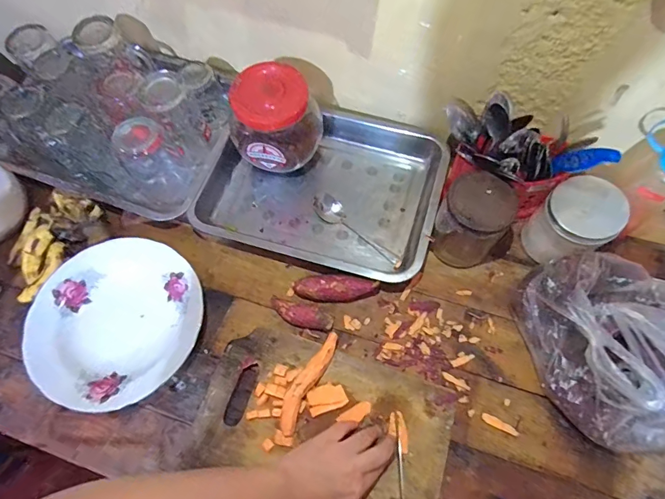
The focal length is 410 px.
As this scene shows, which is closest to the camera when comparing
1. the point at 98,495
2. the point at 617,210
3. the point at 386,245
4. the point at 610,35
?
the point at 98,495

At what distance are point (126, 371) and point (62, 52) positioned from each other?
47.5cm

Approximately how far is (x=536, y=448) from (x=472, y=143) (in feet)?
1.261

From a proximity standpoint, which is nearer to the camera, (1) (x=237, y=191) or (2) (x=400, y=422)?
(2) (x=400, y=422)

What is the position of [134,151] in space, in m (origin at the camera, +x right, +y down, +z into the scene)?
(-0.266, -0.132, 0.544)

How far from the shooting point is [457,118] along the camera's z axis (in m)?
0.527

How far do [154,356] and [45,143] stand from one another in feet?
1.156

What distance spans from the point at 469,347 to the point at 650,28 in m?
0.399

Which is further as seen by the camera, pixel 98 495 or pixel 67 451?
pixel 67 451

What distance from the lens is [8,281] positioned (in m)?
0.598

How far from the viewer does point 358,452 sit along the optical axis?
43.2 cm

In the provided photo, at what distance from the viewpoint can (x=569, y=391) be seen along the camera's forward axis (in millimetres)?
479

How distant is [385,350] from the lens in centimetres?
54.2

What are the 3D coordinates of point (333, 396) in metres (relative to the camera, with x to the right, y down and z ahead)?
(0.002, 0.182, 0.502)

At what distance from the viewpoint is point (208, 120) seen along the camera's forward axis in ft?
2.145

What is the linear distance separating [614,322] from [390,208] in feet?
1.045

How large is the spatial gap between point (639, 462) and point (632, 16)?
19.36 inches

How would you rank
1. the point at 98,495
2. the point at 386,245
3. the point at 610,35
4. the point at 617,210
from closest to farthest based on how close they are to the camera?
1. the point at 98,495
2. the point at 610,35
3. the point at 617,210
4. the point at 386,245

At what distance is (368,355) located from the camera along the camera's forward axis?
0.544 meters

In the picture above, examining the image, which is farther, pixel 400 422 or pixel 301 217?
pixel 301 217

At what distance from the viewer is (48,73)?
1.950 ft

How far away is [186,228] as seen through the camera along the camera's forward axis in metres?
0.619

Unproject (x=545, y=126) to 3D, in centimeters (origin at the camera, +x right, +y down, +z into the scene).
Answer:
(28.9, -16.6, 54.8)
